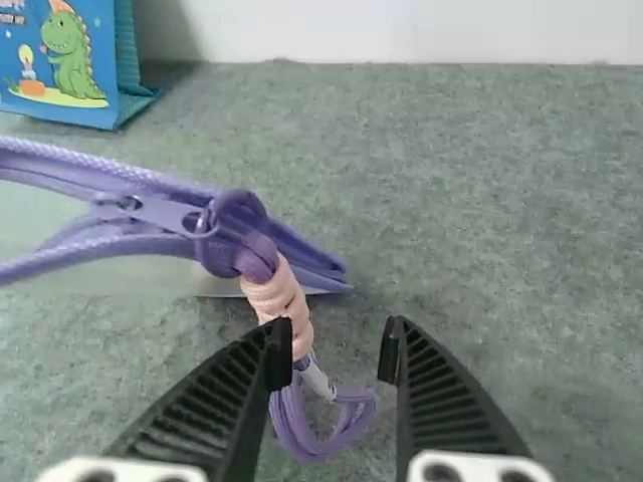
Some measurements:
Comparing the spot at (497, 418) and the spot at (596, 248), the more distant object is the spot at (596, 248).
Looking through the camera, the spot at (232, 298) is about 31.5 cm away.
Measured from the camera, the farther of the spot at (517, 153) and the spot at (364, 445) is the spot at (517, 153).
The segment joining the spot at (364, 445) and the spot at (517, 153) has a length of 24.5 cm.
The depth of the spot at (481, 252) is 29.8 cm.
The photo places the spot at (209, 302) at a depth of 31.7 cm.
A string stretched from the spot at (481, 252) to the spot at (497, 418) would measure 22.4 cm.
